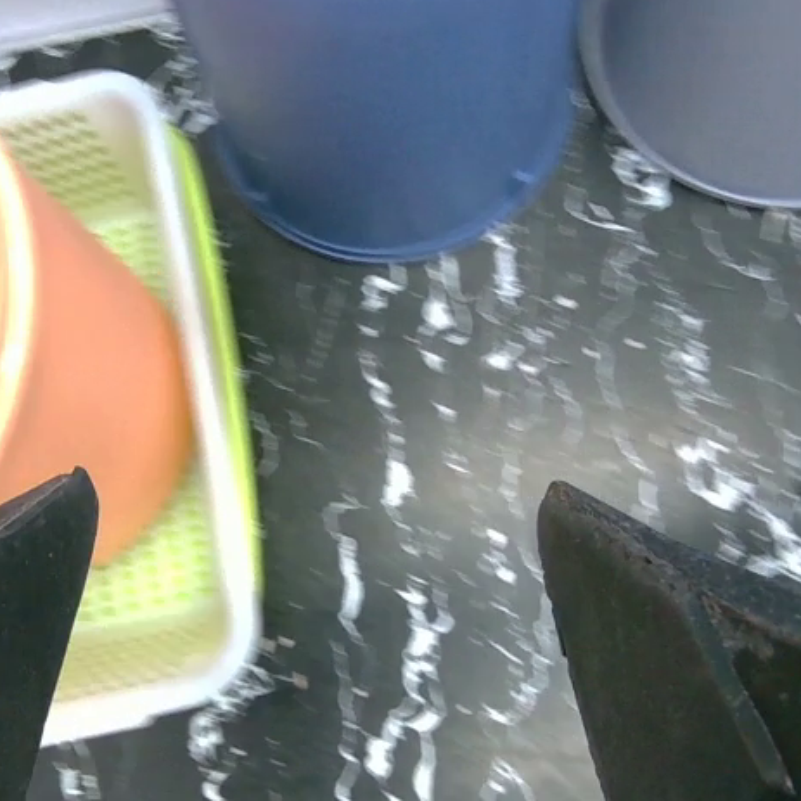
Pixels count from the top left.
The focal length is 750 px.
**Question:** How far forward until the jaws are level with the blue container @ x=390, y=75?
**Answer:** 22.4 cm

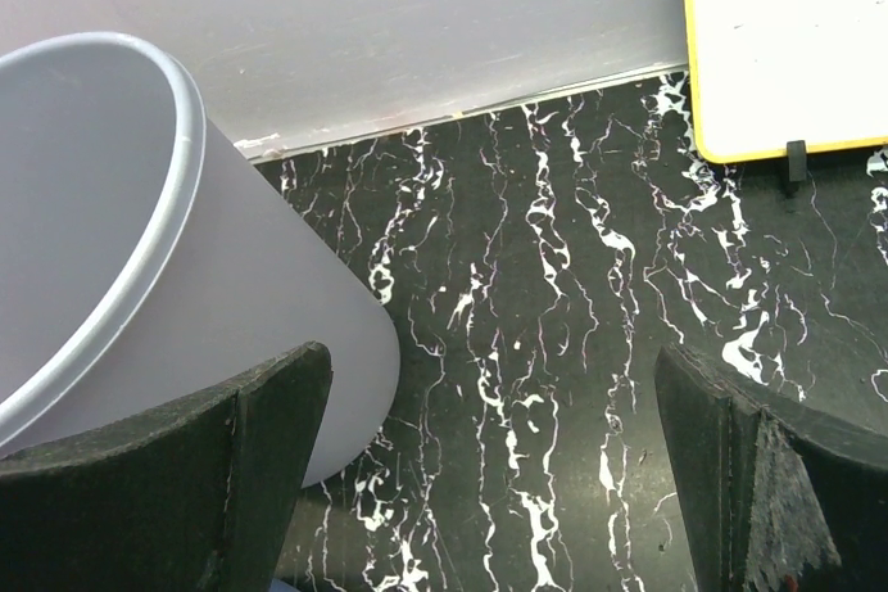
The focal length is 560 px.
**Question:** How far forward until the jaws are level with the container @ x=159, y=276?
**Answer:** 6.8 cm

